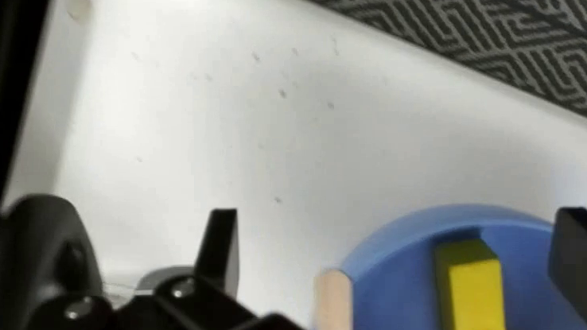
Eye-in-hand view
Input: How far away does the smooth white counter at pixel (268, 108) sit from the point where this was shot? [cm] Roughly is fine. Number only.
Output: 30
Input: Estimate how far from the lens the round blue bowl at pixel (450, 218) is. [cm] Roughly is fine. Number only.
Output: 31
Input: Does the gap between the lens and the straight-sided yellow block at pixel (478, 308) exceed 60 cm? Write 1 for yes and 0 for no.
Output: 0
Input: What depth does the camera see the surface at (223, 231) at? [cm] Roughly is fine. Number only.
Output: 14
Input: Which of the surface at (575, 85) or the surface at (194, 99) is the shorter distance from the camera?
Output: surface at (194, 99)
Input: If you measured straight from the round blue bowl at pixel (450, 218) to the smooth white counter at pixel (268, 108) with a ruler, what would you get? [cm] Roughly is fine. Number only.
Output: 11
